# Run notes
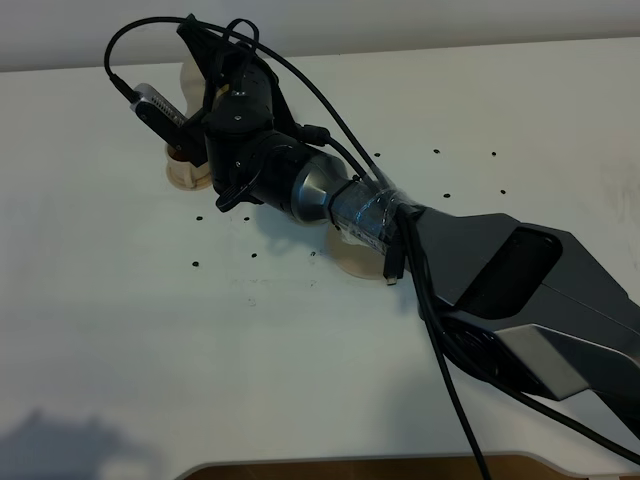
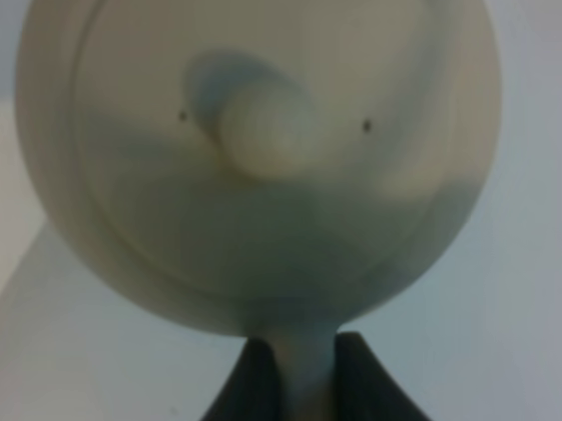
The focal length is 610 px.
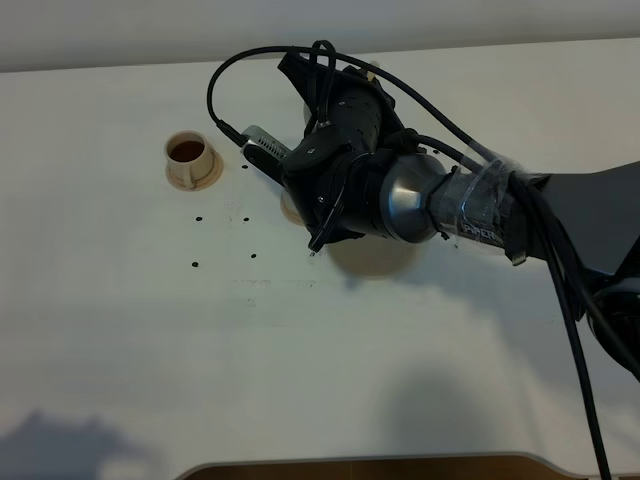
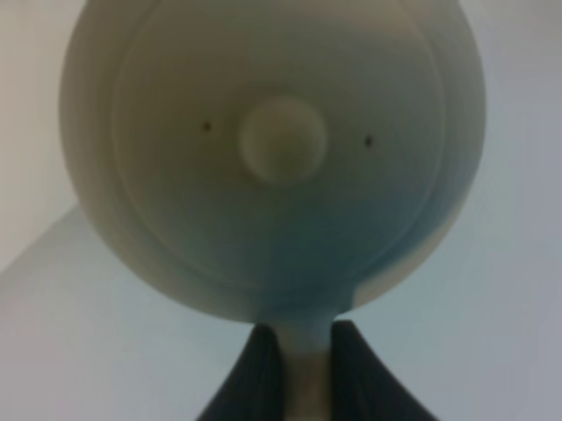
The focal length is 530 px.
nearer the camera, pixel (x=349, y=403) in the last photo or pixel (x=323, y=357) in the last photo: pixel (x=349, y=403) in the last photo
